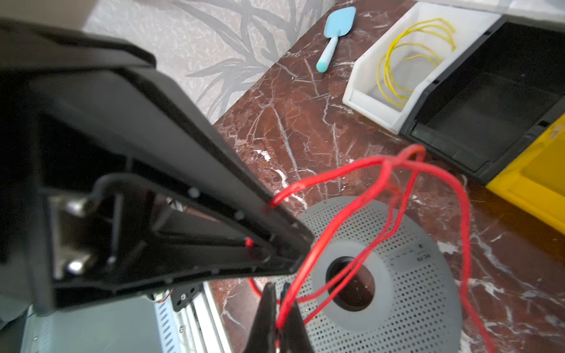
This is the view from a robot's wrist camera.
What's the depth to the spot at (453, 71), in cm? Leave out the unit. 26.7
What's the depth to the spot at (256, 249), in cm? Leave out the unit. 7.5
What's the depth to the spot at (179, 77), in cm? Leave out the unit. 52.8
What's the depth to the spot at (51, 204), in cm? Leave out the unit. 4.4
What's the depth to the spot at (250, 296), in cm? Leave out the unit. 34.2
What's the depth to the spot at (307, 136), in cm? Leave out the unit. 42.5
